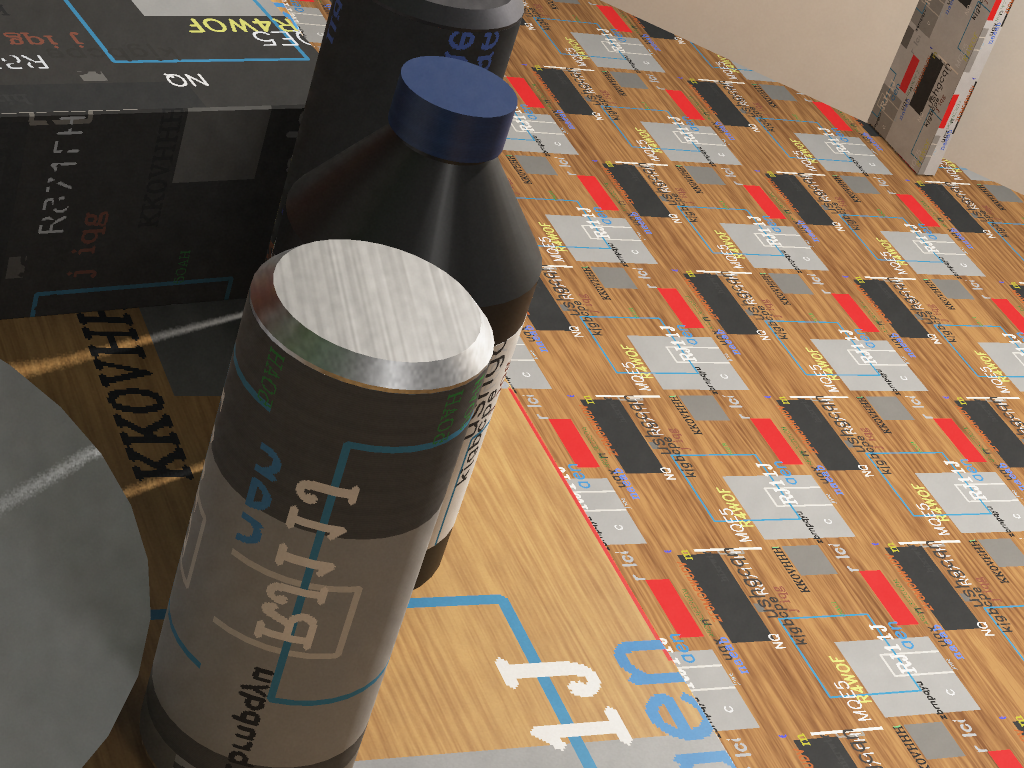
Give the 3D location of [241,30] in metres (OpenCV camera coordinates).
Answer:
(-0.086, -0.113, 0.667)

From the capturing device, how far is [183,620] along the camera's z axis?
0.471 metres

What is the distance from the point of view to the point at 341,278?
1.450 feet

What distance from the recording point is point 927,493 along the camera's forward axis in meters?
2.343

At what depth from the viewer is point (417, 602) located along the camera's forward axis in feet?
1.886

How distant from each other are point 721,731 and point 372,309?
152.9cm

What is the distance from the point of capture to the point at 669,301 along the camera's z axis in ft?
8.306

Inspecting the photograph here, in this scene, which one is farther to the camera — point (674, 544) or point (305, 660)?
point (674, 544)

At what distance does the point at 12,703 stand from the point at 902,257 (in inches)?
95.43

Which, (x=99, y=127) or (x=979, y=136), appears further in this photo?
(x=979, y=136)

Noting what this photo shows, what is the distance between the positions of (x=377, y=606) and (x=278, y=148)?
0.222 meters

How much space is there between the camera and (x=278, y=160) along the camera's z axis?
645mm

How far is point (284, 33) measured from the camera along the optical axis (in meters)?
0.674

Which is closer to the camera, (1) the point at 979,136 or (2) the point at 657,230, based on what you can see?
(2) the point at 657,230

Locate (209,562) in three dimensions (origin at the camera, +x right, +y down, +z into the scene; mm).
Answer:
(-66, 39, 458)

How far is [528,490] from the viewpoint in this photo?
2.075ft

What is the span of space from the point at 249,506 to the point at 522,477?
0.202 metres
